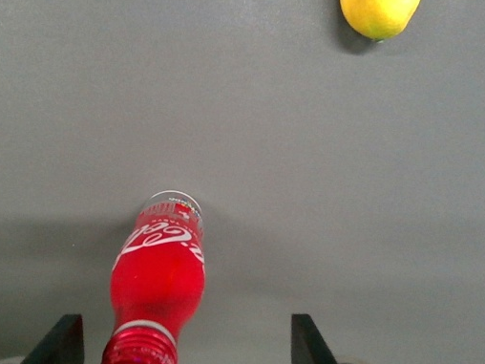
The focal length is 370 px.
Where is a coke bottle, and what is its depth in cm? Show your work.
Position in the image: (158, 277)
Edge pixels: (110, 295), (195, 311)
Span in the image = √((195 - 110)² + (311 - 295)²) = 86 px
Real span ≈ 4.1 cm
Distance from the camera = focal length × real span / span in the image = 370 × 4.1 / 86 = 17.6 cm
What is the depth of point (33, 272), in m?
0.31
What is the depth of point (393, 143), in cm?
30.0
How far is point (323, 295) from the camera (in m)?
0.33
